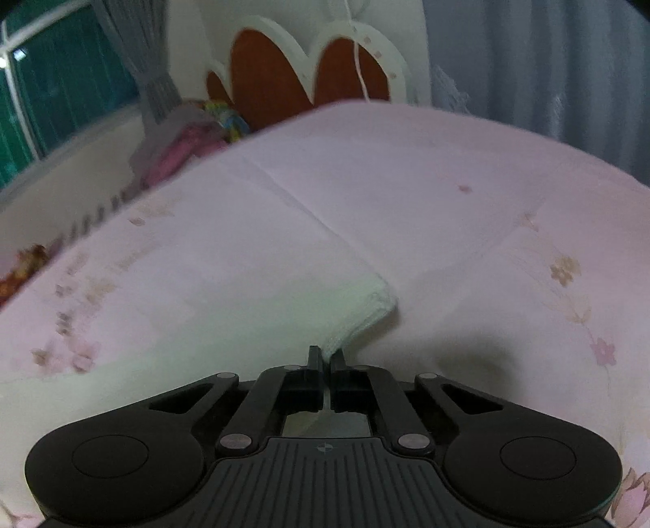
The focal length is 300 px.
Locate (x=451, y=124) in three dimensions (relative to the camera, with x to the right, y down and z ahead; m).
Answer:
(0.195, -0.233, 0.382)

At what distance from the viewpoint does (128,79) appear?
1.23m

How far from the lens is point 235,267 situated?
0.25 m

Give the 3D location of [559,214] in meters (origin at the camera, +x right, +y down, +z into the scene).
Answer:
(0.219, -0.060, 0.212)

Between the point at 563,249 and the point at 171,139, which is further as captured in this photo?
the point at 171,139

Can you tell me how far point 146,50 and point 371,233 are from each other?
6.032 feet

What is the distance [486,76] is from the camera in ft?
1.30

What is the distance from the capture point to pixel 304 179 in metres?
0.34

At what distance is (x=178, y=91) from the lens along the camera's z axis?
1406 millimetres

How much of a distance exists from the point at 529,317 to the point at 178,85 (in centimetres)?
197.5

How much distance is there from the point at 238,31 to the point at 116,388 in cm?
133.0

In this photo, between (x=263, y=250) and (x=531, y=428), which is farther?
(x=263, y=250)

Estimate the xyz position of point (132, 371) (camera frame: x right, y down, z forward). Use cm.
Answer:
(-14.6, 7.1, 19.3)

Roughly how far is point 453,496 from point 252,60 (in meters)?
1.34

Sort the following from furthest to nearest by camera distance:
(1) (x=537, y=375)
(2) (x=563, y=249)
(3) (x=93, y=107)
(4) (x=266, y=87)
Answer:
(3) (x=93, y=107)
(4) (x=266, y=87)
(2) (x=563, y=249)
(1) (x=537, y=375)

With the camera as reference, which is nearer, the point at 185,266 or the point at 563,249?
the point at 563,249

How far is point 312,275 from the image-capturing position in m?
0.23

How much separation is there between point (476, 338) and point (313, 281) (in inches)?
4.74

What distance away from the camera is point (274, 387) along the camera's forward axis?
83 millimetres

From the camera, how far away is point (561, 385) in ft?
0.41

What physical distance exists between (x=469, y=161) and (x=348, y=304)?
0.24 m

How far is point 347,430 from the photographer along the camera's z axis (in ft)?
0.43

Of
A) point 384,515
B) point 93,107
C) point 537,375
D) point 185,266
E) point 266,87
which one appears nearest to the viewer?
point 384,515
